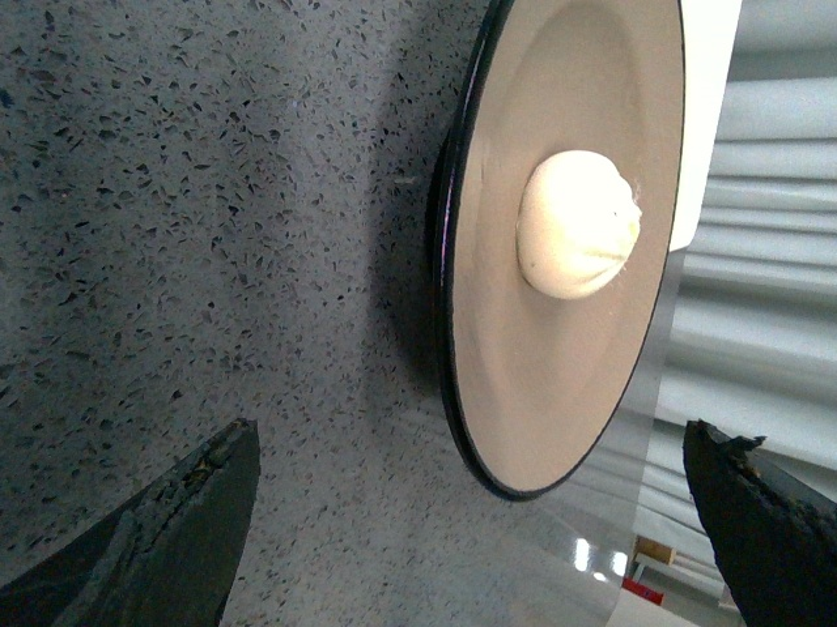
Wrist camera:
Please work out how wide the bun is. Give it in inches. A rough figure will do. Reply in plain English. roughly 2 in
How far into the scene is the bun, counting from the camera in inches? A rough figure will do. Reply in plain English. 7 in from the camera.
